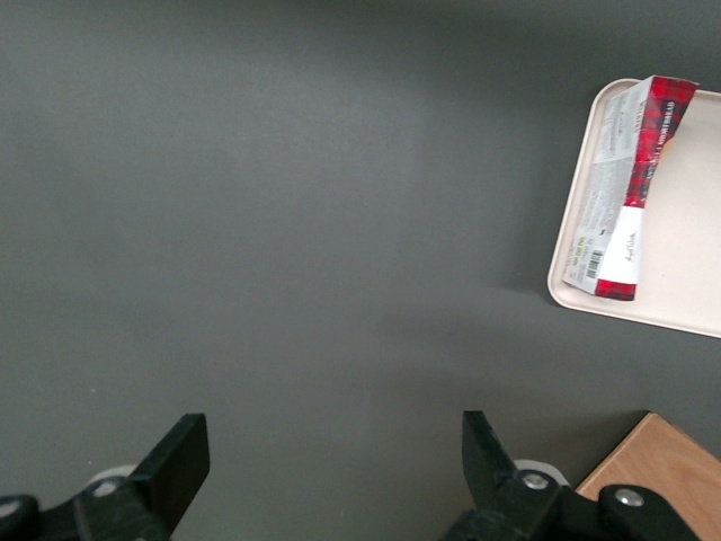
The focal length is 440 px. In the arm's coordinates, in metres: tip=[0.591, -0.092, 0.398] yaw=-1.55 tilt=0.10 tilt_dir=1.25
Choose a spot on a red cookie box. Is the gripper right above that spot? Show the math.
Red cookie box: pixel (626, 192)
Going straight down, the gripper lands at: (382, 277)
Gap right in the image ≈ 0.237 m
Gap up in the image ≈ 0.096 m
Image right, in the arm's axes = (cos(yaw), sin(yaw)) = (cos(-1.55), sin(-1.55)) = (0.021, -1.000)
Image up, in the arm's axes = (-sin(yaw), cos(yaw)) = (1.000, 0.021)
Move = gap right × image right + gap up × image up = 0.237 × (0.021, -1.000) + 0.096 × (1.000, 0.021) = (0.101, -0.235) m
New position = tip + move = (0.591, -0.092) + (0.101, -0.235) = (0.692, -0.327) m
Distance to move = √(0.101² + (-0.235)²) = 0.256 m
Lined up (within 0.02 m)? 0.256 ≥ 0.02, so no
